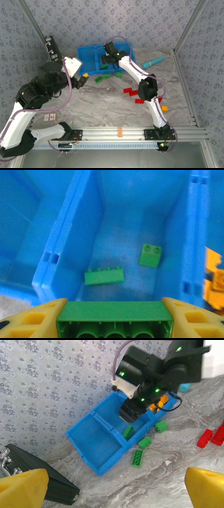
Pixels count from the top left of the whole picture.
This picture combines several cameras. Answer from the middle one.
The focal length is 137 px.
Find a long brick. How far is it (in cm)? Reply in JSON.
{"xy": [114, 315], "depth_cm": 7.1}
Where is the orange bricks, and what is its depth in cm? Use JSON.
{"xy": [213, 275], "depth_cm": 21.3}
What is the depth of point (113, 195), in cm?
25.9
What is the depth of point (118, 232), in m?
0.274
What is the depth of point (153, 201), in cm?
24.8
